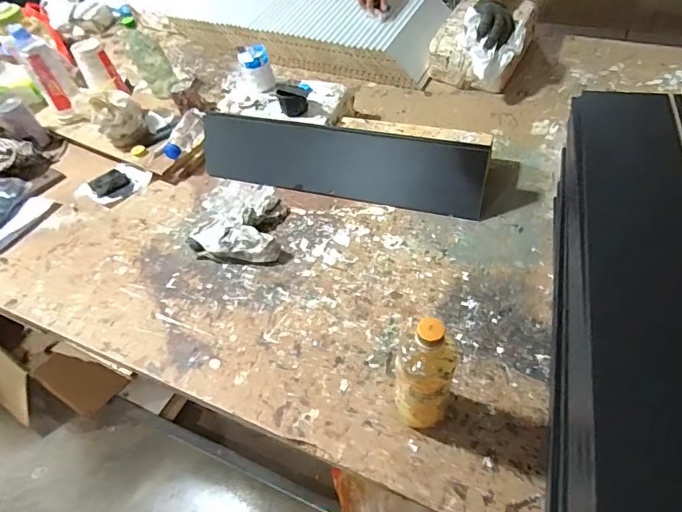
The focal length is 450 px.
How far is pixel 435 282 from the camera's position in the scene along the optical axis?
0.801 metres

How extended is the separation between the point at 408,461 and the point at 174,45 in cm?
160.1

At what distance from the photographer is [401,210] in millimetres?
945

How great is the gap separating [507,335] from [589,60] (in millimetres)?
924

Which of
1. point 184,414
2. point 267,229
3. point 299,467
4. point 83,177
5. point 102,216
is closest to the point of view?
point 267,229

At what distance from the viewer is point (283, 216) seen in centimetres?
97.5

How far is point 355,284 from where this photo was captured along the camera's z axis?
0.818 metres

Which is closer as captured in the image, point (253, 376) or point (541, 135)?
point (253, 376)

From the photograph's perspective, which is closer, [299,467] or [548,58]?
[548,58]

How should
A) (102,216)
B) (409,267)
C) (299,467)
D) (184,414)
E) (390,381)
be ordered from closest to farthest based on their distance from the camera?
1. (390,381)
2. (409,267)
3. (102,216)
4. (299,467)
5. (184,414)

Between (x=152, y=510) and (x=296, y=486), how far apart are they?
45.7 cm

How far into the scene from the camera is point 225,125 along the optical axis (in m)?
1.075

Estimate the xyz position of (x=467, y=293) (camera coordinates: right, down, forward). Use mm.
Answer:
(221, 65, 774)

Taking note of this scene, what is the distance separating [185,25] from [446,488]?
1581 mm

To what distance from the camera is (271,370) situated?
2.342 ft

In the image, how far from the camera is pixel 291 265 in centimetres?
87.6

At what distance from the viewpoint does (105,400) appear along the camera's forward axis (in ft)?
5.519

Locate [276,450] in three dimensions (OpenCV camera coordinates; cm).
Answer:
(-20.7, 64.0, 151.9)

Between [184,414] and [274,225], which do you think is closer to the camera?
[274,225]

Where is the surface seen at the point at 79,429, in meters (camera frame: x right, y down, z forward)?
(-0.908, 0.607, 1.675)

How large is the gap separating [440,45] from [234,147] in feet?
1.931

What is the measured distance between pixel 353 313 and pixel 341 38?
87.7 cm

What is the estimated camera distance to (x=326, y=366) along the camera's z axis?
2.299ft
